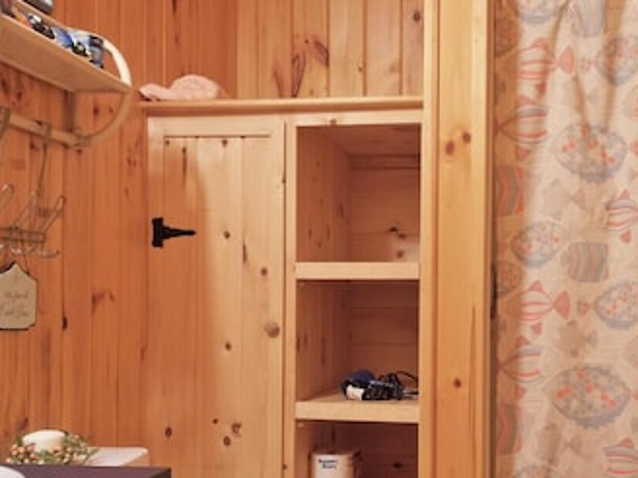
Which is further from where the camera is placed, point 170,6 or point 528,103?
point 170,6

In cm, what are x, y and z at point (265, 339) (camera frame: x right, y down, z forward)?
(-15, 28, 223)

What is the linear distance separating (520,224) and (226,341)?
0.88 meters

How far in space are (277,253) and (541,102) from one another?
0.82m

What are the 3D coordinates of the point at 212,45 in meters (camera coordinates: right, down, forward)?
(-0.34, -0.64, 2.77)

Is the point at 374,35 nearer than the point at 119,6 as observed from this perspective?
No

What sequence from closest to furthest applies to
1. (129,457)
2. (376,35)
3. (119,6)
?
(129,457) → (119,6) → (376,35)

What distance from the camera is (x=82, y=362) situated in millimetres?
1989

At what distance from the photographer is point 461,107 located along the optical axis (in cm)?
201

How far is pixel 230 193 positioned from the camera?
2294 millimetres

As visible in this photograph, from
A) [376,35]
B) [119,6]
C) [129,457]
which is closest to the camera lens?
[129,457]

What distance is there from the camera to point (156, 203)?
2329 mm

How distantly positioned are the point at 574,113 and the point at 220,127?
3.21ft

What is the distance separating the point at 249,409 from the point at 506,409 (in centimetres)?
72

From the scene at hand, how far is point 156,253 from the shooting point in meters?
2.32

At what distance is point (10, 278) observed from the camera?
171 cm

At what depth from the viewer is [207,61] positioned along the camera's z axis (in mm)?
2725

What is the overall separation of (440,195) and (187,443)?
1003mm

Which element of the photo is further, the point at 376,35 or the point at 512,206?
the point at 376,35

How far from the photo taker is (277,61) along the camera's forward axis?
114 inches

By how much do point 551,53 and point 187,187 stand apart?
3.49ft

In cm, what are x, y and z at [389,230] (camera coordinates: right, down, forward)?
(25, -3, 271)

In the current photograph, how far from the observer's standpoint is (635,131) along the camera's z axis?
193 centimetres
